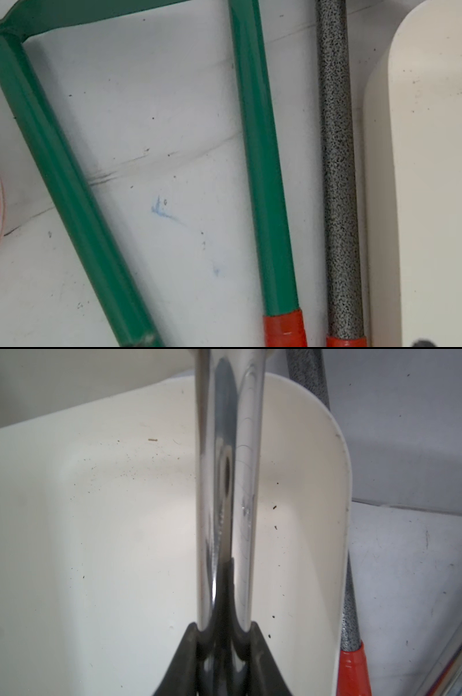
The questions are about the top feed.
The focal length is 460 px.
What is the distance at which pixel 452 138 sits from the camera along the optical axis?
1.056ft

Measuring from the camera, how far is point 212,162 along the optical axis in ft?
1.02

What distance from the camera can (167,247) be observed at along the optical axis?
30.4cm

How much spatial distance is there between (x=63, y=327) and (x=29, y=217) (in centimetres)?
6.6

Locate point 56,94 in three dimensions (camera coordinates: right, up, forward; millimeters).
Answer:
(-116, 51, 310)

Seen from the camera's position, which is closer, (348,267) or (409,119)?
(348,267)

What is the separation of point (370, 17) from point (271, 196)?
0.15m

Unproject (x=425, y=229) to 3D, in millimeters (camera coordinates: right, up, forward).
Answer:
(133, -34, 314)

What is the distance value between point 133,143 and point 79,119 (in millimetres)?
39

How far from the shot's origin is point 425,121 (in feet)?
1.06

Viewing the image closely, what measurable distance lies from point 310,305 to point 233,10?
7.38 inches

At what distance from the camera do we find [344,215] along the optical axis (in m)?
0.29

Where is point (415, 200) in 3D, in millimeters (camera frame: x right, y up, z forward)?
(128, -16, 315)

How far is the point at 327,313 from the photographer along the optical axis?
11.56 inches

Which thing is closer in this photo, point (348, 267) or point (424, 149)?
point (348, 267)

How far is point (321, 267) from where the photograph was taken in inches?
12.13

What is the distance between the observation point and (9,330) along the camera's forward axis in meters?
0.29

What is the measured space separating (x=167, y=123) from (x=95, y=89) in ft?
0.18

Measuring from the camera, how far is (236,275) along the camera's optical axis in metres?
0.30
